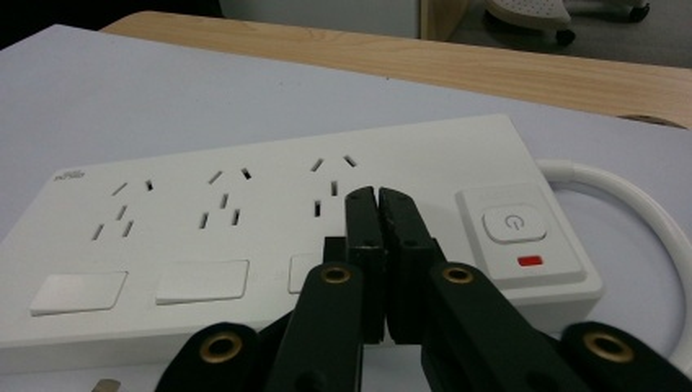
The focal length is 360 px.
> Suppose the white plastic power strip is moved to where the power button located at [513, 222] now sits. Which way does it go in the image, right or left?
right
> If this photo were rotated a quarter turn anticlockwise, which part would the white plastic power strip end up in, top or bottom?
bottom
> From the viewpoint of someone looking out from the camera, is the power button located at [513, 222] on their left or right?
right
